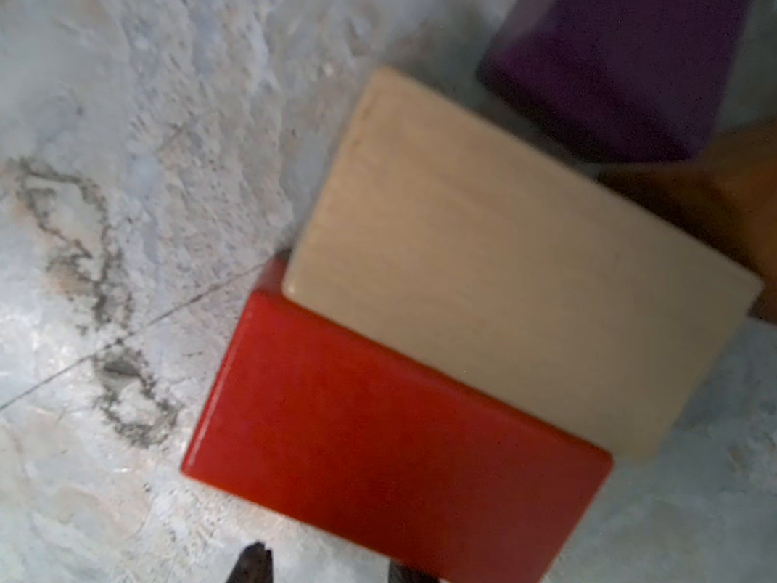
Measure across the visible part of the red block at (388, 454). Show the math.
Physical size: about 3.2 cm
Endpoints: (340, 537), (437, 372)
Size in the image = sqrt((437 - 340)^2 + (537 - 372)^2) = 191 px
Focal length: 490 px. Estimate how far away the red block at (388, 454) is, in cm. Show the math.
Distance = focal length * physical size / size in the image = 490 * 3.2 / 191 = 8.2 cm
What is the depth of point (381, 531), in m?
0.09
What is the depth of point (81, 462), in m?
0.10
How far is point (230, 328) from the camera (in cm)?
9.5
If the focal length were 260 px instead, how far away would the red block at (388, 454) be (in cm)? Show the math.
Distance = focal length * physical size / size in the image = 260 * 3.2 / 191 = 4.4 cm
